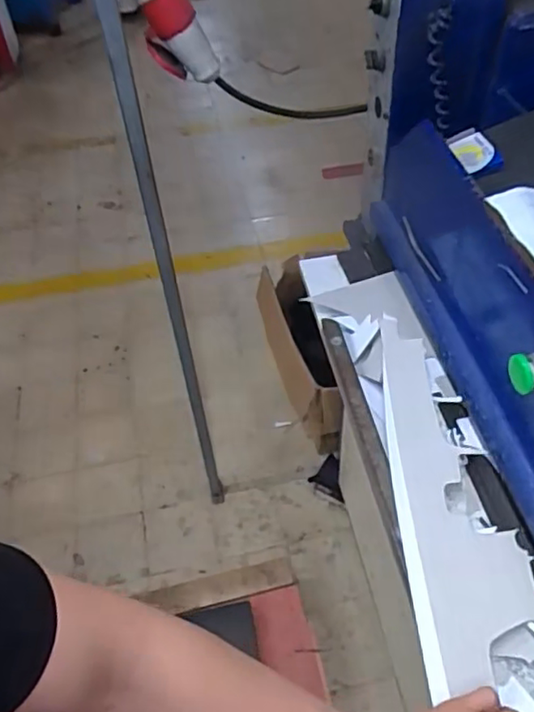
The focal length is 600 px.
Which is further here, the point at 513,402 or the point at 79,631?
the point at 513,402

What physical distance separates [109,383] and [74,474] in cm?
40.2

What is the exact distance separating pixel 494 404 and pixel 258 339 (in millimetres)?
1491

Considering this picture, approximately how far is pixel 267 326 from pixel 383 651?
1.093 m

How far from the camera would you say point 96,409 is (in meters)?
2.094

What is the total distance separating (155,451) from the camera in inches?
78.76

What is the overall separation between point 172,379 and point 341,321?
131.0 cm

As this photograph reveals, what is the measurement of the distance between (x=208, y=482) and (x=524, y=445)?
4.313 feet

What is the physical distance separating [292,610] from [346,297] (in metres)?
0.899

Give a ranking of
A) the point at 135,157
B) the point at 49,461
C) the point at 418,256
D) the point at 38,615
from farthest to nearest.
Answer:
1. the point at 49,461
2. the point at 135,157
3. the point at 418,256
4. the point at 38,615

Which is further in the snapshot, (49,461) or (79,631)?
(49,461)

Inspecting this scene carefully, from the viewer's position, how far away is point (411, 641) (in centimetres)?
152.8

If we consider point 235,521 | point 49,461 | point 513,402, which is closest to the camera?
point 513,402

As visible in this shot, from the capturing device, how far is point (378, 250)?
3.400 ft

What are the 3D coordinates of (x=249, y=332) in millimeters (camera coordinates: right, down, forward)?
(-61, -88, 2187)

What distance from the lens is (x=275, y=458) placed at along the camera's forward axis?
1968 mm

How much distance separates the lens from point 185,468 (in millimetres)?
1960

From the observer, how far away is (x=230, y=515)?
5.827 feet

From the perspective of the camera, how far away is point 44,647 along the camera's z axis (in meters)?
0.336

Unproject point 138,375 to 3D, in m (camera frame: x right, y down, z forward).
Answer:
(-0.454, 0.069, 2.154)

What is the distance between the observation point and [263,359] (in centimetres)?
211.7

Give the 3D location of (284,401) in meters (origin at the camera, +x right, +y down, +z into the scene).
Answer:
(0.060, 0.152, 2.016)

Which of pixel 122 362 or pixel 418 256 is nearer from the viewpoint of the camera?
pixel 418 256
